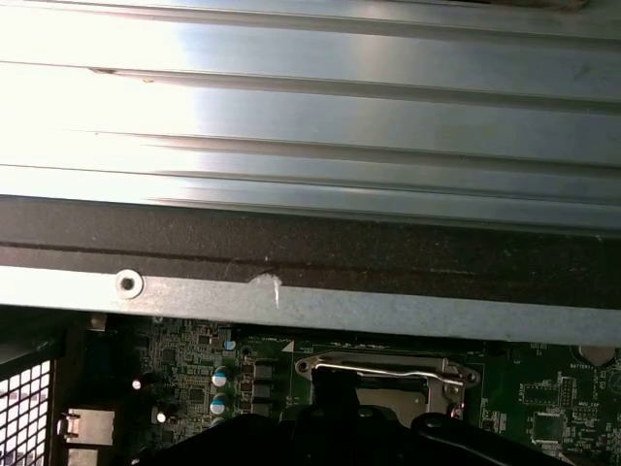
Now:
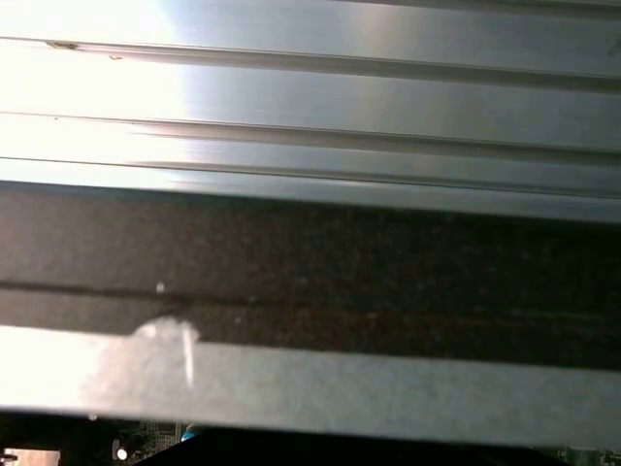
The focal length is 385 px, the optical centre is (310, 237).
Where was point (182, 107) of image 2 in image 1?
[203, 124]
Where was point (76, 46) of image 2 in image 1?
[114, 71]
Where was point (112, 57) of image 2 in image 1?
[145, 81]
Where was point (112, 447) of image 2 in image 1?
[151, 413]
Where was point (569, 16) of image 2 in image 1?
[545, 45]
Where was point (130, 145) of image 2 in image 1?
[159, 157]
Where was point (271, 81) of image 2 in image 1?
[282, 101]
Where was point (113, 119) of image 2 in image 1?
[144, 135]
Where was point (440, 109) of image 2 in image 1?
[430, 126]
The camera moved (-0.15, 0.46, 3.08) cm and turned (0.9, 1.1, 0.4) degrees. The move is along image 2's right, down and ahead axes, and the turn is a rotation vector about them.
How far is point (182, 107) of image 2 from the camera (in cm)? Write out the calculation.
Same point in image 1: (203, 124)
Lens distortion: small
With the camera's turn undone = (203, 124) rotated by (-0.9, -1.1, -0.4) degrees = (195, 131)
Parallax in y = 131 - 107 = 24 px
Pixels from centre = 131 - 237 = -106 px
Depth = (focal length * move down - pixels from centre * move ahead) / parallax = (385 * 0.46 - (-106) * 3.08) / 24 = (177.1 - (-326.48)) / 24 = 503.58 / 24 = 21.0 cm
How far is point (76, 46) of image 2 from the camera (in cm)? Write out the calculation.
Same point in image 1: (114, 71)
Lens distortion: small
With the camera's turn undone = (114, 71) rotated by (-0.9, -1.1, -0.4) degrees = (105, 78)
Parallax in y = 78 - 46 = 32 px
Pixels from centre = 78 - 237 = -159 px
Depth = (focal length * move down - pixels from centre * move ahead) / parallax = (385 * 0.46 - (-159) * 3.08) / 32 = (177.1 - (-489.72)) / 32 = 666.82 / 32 = 20.8 cm
